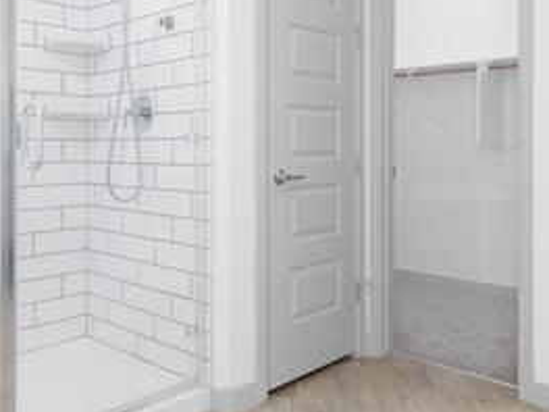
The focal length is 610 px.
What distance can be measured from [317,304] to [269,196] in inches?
22.7

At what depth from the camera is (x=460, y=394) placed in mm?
2543

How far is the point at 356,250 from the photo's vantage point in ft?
9.61

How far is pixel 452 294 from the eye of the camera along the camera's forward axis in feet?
13.1

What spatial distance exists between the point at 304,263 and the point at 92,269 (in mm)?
855

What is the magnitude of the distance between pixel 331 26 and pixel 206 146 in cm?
82

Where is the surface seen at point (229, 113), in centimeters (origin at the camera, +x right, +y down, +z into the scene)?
(-16, -36, 232)

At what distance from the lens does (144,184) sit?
248 centimetres

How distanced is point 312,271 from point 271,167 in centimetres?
53

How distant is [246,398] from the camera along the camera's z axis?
2458mm

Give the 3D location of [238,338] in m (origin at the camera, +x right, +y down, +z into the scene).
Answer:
(-0.13, 0.49, 2.43)

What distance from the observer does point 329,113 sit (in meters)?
2.73

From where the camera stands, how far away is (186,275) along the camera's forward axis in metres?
2.50

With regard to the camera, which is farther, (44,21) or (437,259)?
(437,259)

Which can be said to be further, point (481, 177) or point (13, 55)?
point (481, 177)

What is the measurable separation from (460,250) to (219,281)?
2.15 meters

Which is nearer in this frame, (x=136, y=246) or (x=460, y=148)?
(x=136, y=246)

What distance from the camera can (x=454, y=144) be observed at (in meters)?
3.97

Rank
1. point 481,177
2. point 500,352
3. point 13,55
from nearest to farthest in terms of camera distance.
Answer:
point 13,55, point 500,352, point 481,177

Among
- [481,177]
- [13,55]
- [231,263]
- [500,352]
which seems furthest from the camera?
[481,177]

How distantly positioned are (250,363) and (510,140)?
2191 mm

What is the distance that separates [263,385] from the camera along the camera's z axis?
2527 mm

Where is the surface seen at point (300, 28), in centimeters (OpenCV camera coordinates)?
(12, -76, 256)
